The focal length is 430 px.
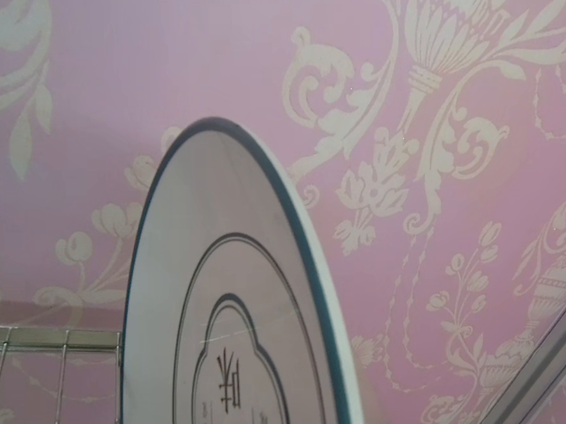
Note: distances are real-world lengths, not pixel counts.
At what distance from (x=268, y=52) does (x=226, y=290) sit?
0.142 metres

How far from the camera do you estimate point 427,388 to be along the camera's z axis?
17.69 inches

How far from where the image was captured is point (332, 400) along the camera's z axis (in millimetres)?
75

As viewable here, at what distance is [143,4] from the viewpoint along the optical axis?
22.4 cm

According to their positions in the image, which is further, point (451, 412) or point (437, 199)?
point (451, 412)

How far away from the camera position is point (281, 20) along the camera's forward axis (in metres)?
0.239

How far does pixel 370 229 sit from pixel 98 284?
0.183m

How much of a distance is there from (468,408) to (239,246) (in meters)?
0.485

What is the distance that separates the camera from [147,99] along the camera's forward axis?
24.4 centimetres

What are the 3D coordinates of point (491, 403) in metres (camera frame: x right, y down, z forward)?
(0.268, 0.229, 0.506)

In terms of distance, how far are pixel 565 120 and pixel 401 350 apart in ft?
0.791

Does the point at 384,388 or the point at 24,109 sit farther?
the point at 384,388

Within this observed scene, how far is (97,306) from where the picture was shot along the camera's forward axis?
11.69 inches

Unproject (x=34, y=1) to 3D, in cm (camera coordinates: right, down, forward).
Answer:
(-10.5, -8.5, 21.6)

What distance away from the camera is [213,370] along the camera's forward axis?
0.537 ft

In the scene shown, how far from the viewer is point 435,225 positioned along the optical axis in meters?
0.336

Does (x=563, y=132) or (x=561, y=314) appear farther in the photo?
(x=561, y=314)

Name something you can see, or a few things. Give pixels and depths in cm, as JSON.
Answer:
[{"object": "black-lined white plate", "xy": [231, 360], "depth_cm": 15.2}]
